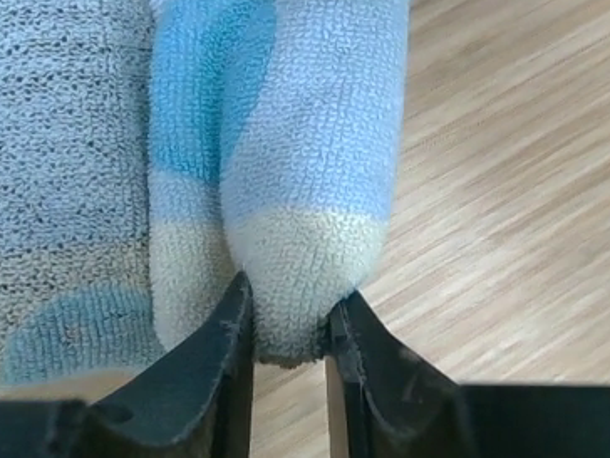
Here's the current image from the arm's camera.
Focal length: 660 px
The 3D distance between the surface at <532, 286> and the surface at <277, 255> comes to ninety-eight millimetres.
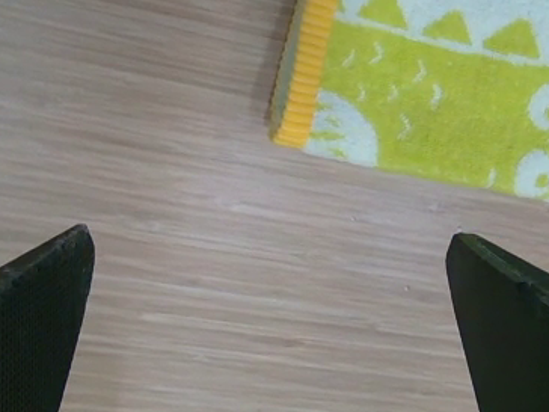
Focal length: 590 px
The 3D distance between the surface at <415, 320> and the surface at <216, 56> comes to one hundred eighty millimetres.
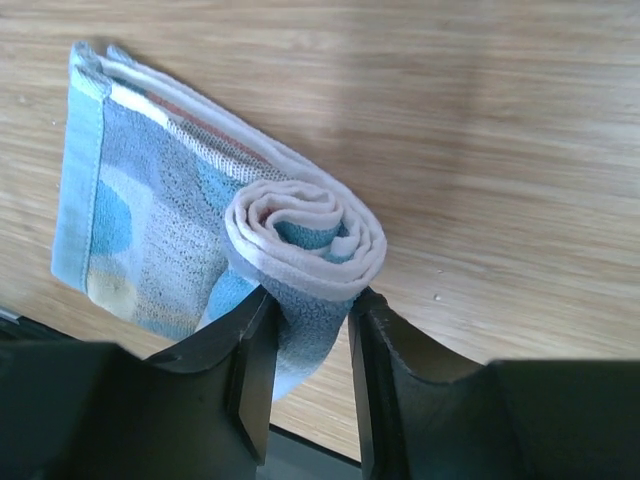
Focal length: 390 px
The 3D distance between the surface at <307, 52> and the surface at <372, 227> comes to sixty-two millimetres.
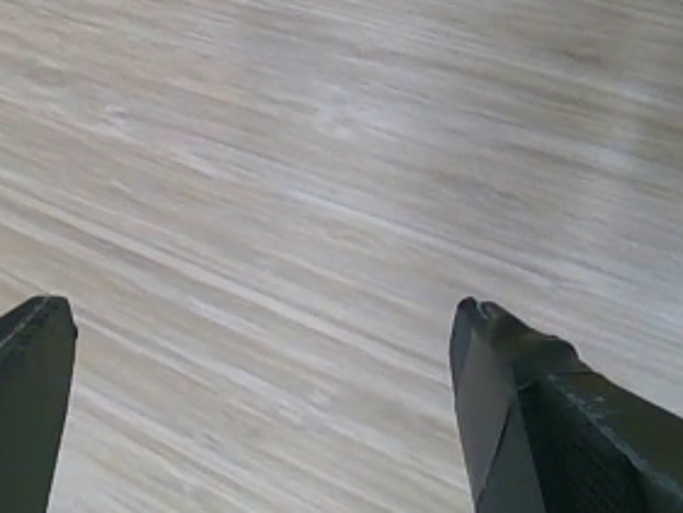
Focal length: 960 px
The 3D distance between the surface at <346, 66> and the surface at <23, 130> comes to one hundred twenty-four millimetres.
